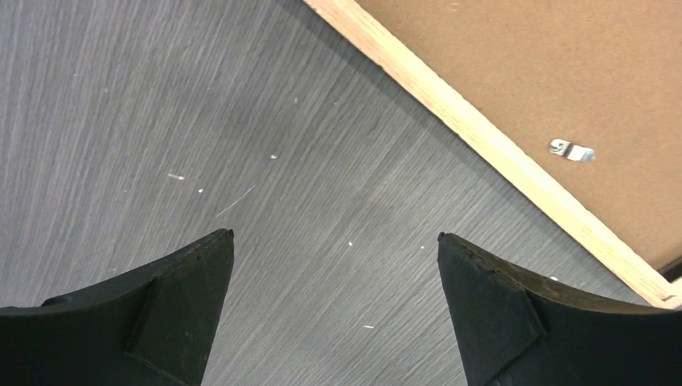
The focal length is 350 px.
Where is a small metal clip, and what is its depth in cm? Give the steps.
Position in the image: (574, 152)
Opposite edges: (549, 144), (593, 158)
Apparent size = √((593 - 549)² + (158 - 144)²) = 46 px
True size ≈ 2.3 cm
Depth = focal length · true size / apparent size = 350 · 2.3 / 46 = 17.5 cm
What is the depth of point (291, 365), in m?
0.275
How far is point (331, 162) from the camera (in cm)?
20.4
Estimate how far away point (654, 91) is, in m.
0.163
